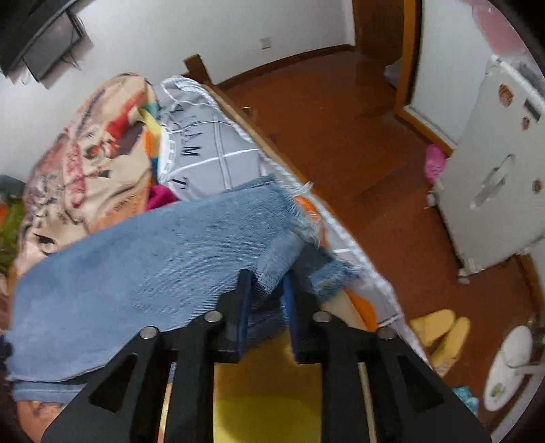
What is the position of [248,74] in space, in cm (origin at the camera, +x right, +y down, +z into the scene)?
(-13.7, -115.5, 130.0)

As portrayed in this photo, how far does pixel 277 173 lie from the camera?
10.29 inches

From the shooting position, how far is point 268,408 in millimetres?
86

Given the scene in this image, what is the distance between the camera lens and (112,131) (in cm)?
29.8

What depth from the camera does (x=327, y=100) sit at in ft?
3.421

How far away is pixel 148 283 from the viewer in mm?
150

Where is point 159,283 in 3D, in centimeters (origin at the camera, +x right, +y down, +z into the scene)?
(-8.5, 4.6, 14.9)

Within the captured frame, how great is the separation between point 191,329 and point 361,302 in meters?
0.125

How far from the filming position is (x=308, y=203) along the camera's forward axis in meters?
0.230

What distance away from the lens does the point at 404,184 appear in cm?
73.3

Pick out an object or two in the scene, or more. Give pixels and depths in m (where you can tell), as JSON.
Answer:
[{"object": "brown floor", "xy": [375, 153], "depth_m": 0.824}, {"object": "frayed hem", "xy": [300, 222]}, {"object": "white fridge", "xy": [494, 177]}]

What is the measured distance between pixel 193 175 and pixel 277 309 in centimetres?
20.4

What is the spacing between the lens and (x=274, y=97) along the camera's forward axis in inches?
45.26

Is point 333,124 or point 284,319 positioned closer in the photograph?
point 284,319

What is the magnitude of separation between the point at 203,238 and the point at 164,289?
0.173 feet

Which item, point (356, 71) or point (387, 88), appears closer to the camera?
point (387, 88)

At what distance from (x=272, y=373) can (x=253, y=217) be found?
0.114 metres

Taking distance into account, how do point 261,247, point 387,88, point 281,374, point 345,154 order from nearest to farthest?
point 281,374 < point 261,247 < point 345,154 < point 387,88
